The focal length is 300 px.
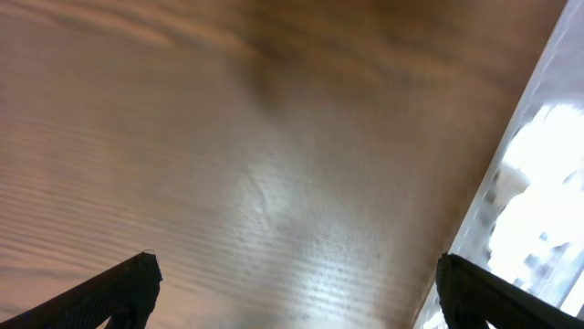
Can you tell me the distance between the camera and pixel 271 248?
0.715ft

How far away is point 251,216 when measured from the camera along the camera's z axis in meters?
0.212

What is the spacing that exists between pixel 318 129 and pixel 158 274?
5.06 inches

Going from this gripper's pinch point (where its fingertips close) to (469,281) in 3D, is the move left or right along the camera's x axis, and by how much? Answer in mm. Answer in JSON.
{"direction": "right", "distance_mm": 47}

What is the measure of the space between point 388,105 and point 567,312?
0.201m

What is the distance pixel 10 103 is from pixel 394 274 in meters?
0.297

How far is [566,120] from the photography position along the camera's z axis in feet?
0.591

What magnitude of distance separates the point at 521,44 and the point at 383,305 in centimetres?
19.6

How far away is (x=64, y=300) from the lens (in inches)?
2.46

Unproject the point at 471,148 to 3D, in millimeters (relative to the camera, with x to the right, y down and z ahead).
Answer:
(114, -11, 190)

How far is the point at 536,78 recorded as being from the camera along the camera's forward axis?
176 mm

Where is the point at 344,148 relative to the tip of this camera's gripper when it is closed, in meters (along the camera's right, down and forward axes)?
(0.034, -0.044, 0.100)

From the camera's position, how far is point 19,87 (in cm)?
20.0

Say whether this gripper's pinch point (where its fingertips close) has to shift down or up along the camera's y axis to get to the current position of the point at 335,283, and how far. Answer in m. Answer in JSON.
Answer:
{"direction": "down", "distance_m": 0.055}

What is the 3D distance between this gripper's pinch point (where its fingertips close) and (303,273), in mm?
135

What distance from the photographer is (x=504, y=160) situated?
0.623 feet

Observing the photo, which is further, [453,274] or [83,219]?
[83,219]

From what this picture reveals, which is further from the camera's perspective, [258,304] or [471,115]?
[258,304]

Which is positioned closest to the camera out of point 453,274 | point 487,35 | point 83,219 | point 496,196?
point 453,274

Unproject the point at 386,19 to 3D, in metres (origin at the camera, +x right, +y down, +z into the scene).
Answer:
(0.055, -0.086, 0.174)

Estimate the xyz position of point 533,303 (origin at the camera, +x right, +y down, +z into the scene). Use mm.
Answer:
(51, 30, 62)

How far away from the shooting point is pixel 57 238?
228 millimetres

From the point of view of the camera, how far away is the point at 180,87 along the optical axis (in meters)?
0.192

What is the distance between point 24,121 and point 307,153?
0.199m

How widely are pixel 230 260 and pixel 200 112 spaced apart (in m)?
0.110

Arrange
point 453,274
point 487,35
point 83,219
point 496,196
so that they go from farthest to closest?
point 83,219 → point 496,196 → point 487,35 → point 453,274

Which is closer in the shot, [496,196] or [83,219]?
[496,196]
